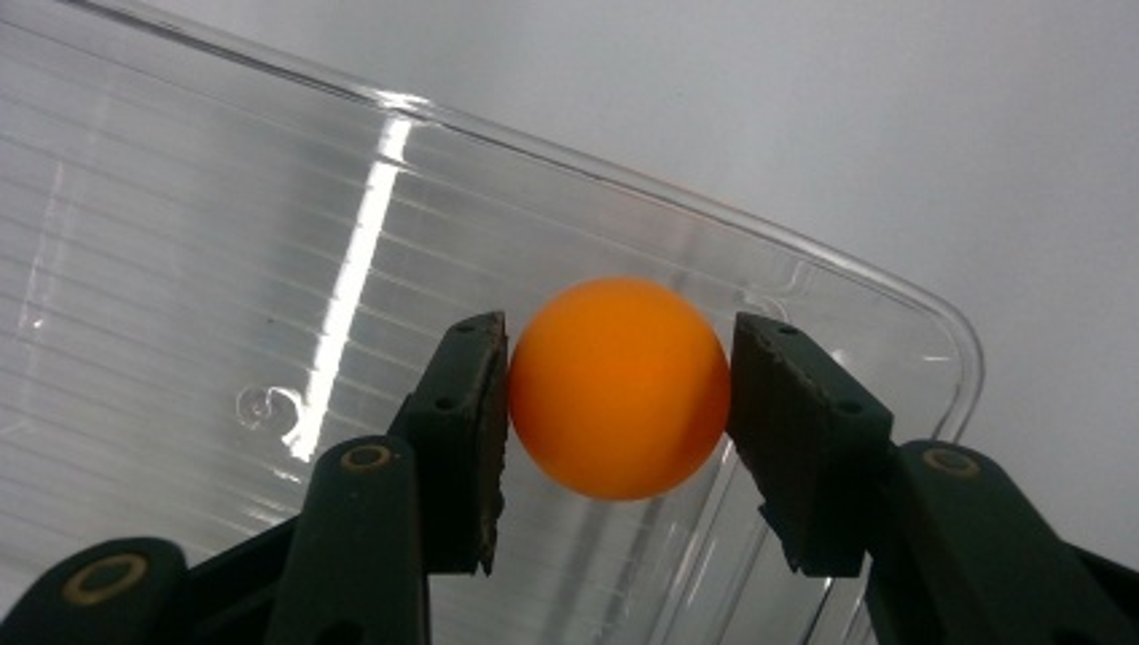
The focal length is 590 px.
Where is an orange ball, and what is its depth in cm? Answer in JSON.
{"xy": [605, 417], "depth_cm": 7.8}
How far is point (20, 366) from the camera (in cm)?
17.0
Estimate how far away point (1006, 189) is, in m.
0.153
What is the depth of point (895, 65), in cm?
15.1
